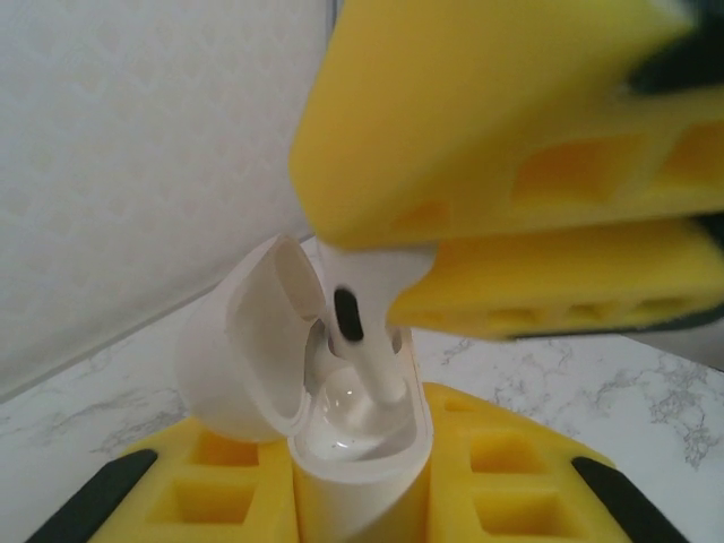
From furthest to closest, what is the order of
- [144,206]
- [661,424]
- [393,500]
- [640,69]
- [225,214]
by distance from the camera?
1. [225,214]
2. [144,206]
3. [661,424]
4. [393,500]
5. [640,69]

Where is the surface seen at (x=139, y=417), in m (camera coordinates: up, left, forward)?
(-0.151, 0.225, 0.452)

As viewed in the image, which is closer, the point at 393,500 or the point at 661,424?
the point at 393,500

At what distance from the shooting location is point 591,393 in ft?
1.665

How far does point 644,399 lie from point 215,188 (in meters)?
0.612

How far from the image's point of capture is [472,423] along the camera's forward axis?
0.073 m

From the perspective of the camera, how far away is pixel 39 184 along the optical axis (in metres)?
0.446

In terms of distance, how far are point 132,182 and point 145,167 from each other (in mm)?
24

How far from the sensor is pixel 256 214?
2.391 feet

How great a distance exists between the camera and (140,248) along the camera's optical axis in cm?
57.0

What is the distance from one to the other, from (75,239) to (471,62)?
567mm

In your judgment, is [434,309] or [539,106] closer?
[539,106]

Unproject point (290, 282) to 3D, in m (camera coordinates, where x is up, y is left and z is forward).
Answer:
(-0.002, 0.015, 0.096)

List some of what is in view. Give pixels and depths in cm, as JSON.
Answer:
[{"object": "whitish earbud", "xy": [364, 339], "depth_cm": 7.0}, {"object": "white charging case", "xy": [362, 481], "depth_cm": 5.9}]

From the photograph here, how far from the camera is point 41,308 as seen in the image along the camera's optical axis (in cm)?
49.1

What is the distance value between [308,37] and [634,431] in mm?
687

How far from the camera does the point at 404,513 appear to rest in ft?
0.203

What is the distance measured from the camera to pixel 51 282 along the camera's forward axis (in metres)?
0.491
